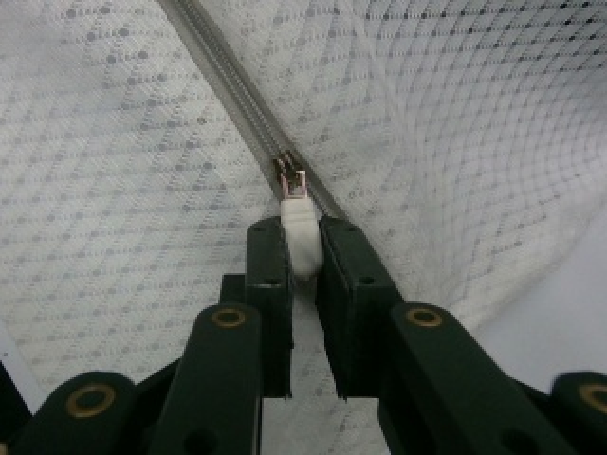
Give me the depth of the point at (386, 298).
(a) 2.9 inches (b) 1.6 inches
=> a
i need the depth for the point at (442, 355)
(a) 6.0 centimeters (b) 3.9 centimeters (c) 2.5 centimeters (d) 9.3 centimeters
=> a
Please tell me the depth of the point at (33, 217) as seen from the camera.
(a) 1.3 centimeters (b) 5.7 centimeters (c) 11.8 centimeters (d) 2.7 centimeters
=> c
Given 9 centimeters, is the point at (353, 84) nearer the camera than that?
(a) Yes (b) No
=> b
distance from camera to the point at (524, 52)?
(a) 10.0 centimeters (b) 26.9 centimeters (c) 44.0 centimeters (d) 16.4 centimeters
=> d
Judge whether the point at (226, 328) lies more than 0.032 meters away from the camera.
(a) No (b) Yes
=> b
